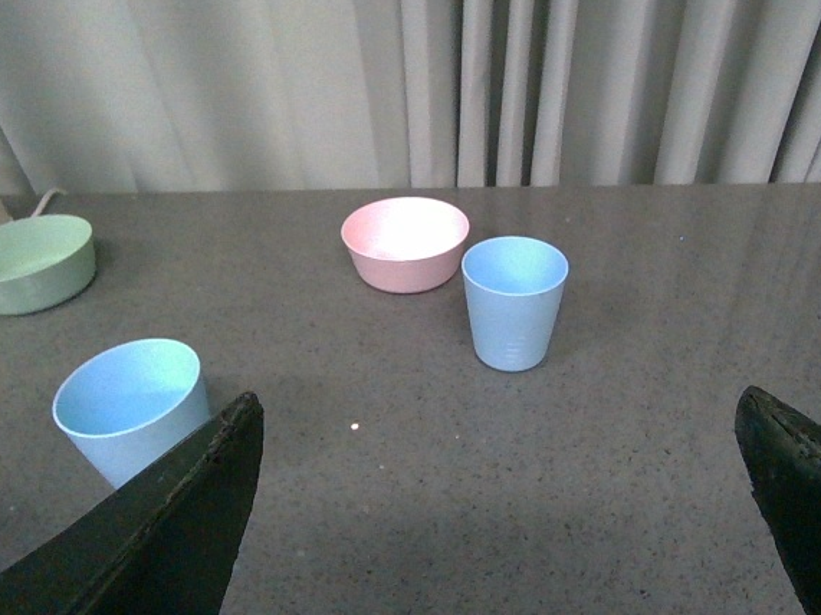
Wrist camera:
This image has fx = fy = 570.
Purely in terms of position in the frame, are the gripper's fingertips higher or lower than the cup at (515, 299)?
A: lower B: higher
A
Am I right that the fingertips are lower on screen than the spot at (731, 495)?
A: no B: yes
A
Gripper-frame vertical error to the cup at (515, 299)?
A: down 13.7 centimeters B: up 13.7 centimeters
A
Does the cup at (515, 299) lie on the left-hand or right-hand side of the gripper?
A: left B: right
B
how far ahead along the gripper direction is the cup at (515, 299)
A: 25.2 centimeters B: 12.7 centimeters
A
